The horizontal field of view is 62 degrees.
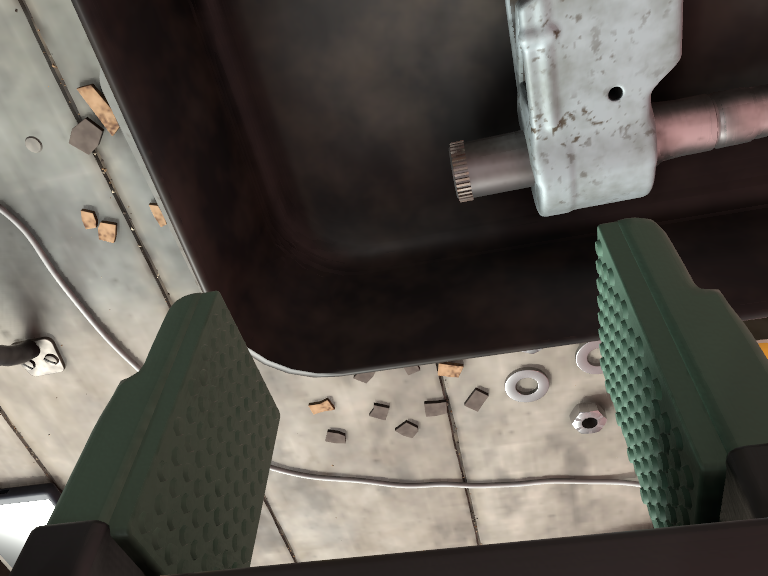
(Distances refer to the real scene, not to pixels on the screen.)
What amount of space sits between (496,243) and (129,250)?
7.08 inches

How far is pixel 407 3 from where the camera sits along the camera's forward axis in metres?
0.243

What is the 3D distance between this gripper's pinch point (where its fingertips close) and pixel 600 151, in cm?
12.8

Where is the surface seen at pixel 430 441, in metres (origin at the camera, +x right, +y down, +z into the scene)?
(0.028, 0.092, 0.383)

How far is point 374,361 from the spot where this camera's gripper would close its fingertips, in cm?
12.9

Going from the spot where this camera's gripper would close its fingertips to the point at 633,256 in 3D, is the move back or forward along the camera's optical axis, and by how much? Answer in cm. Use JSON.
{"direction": "back", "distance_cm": 2.7}

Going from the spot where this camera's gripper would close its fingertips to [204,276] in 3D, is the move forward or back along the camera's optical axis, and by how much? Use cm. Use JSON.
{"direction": "forward", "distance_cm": 10.6}

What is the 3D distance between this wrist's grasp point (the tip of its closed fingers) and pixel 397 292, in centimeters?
15.3

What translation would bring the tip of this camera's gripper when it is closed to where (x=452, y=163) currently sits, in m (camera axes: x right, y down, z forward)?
(0.019, -0.056, 0.113)

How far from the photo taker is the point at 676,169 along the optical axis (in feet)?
0.897

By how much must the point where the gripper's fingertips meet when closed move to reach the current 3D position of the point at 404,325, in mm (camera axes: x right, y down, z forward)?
(2, 7, 137)

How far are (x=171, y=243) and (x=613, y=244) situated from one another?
0.253m

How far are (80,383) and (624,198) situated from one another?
0.309 meters

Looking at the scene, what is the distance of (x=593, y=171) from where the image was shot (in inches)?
8.92

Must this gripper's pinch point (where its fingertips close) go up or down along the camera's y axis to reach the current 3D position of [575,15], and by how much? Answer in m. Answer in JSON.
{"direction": "up", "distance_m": 0.093}

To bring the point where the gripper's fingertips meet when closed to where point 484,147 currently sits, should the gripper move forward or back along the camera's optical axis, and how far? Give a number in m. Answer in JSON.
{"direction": "forward", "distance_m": 0.112}

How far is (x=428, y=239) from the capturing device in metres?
0.297

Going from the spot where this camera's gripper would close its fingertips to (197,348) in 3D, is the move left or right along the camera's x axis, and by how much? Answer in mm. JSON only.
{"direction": "left", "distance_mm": 40}

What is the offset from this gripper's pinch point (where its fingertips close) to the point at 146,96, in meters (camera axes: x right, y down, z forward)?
(-0.085, -0.072, 0.080)

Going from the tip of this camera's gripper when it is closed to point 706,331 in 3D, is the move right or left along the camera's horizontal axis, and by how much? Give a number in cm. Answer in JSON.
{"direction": "right", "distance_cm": 3.7}
